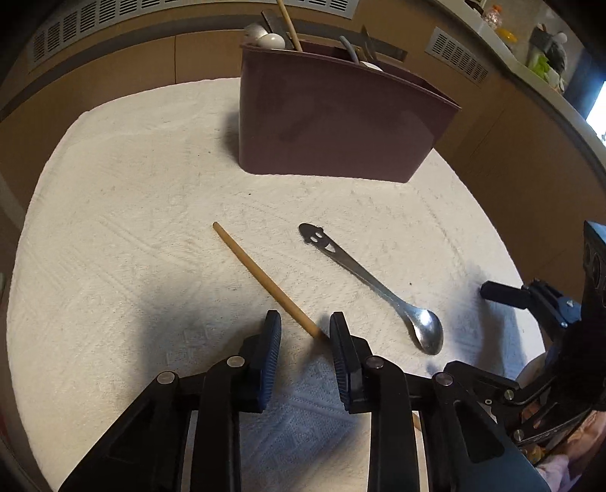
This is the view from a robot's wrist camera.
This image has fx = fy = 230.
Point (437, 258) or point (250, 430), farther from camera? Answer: Point (437, 258).
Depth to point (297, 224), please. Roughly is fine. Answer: Around 0.16 m.
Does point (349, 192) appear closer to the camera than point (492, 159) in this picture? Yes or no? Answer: Yes.
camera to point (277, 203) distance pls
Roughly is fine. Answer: Around 0.17 m.
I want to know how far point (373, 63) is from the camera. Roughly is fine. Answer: Around 0.16 m.
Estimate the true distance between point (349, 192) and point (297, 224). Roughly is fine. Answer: Around 0.06 m.
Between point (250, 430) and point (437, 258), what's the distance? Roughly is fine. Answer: Around 0.19 m.
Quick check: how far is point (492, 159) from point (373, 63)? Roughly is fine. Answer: Around 0.68 m.
